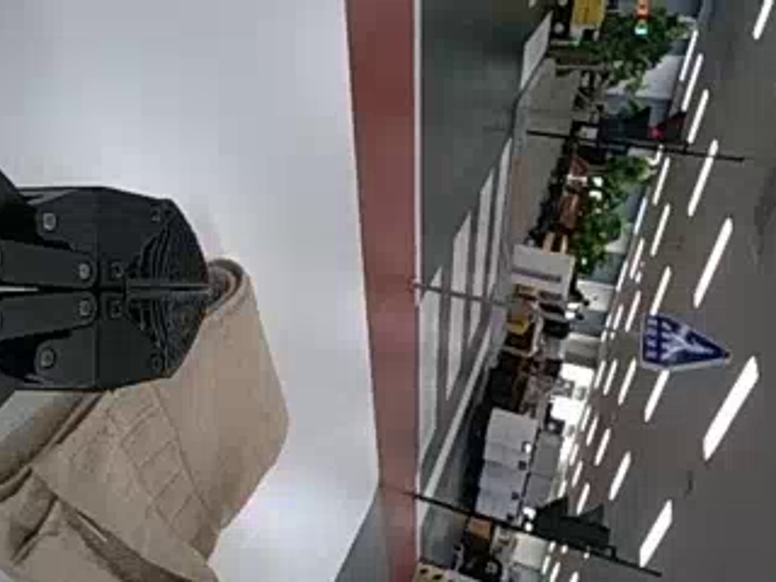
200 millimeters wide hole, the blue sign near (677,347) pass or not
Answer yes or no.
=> no
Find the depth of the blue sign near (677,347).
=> approx. 3100 millimeters
